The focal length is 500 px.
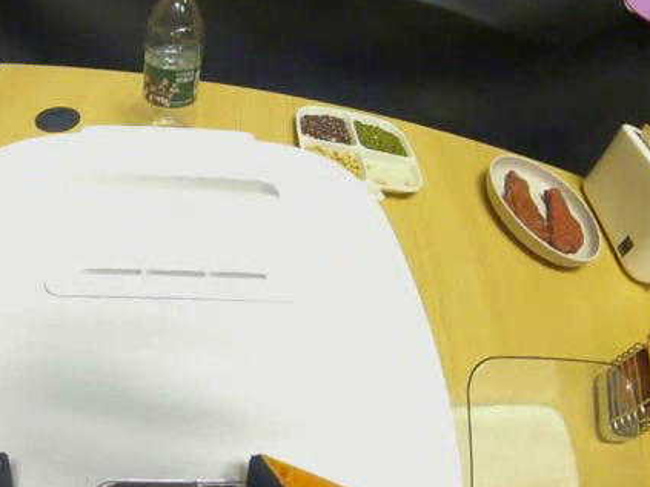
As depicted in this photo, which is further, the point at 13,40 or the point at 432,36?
the point at 432,36

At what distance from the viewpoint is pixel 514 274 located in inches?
20.23

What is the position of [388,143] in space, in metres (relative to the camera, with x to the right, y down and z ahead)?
(0.083, -0.135, 0.588)

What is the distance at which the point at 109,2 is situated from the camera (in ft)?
1.824

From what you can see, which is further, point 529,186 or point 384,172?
point 529,186

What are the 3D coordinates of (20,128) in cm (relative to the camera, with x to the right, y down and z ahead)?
(-31.9, -15.2, 44.6)

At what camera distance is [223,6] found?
1.978 ft

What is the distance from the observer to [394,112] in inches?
31.22

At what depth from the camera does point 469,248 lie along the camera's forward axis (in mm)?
516

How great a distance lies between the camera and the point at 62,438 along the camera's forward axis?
134mm

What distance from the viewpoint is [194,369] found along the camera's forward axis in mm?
168

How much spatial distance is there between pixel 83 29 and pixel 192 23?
0.302m

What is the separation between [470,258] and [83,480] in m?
0.448

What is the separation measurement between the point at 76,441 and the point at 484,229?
50.0 cm

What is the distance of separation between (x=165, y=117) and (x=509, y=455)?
1.540 ft

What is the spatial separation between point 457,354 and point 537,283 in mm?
173

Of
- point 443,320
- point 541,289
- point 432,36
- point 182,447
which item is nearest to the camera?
point 182,447

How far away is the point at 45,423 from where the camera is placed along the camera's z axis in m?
0.135

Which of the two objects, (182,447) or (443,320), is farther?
(443,320)

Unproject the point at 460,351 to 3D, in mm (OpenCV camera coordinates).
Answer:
(125, 101, 416)

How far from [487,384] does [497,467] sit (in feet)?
0.270

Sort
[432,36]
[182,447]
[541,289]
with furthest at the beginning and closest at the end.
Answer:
[432,36] → [541,289] → [182,447]

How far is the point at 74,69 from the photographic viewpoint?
1.807ft
